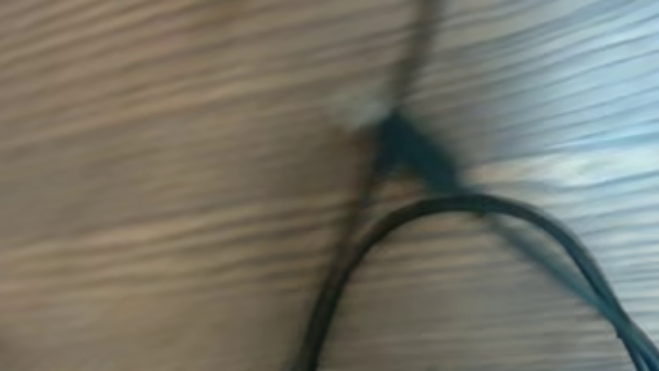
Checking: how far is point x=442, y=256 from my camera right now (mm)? Approximately 218 mm.
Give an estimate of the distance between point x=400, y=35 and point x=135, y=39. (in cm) Approximately 10.3 cm.
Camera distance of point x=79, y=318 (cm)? Approximately 26.1 cm.
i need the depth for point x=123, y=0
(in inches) Approximately 9.7 in.
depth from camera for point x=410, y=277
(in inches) Approximately 8.7 in.
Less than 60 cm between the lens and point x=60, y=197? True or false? True.
